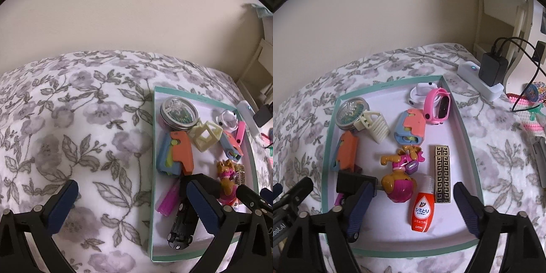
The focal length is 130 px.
Find the depth of the black toy car near [180, 229].
(A) 263 mm
(B) 179 mm
(C) 122 mm
C
Depth reading at the magenta tube near [169, 199]?
(A) 90 mm
(B) 160 mm
B
What's nearer the camera in this picture, pixel [132, 209] or pixel [78, 143]?
(A) pixel [132, 209]
(B) pixel [78, 143]
A
Who's closer to the camera, pixel [85, 220] or pixel [89, 166]?
(A) pixel [85, 220]
(B) pixel [89, 166]
A
In the actual world, the black toy car near [180, 229] is how far from the magenta tube near [169, 199]?
(A) 47 mm
(B) 20 mm
(C) 30 mm
A
closer to camera: pixel [112, 176] or pixel [223, 71]?
(A) pixel [223, 71]
(B) pixel [112, 176]
B
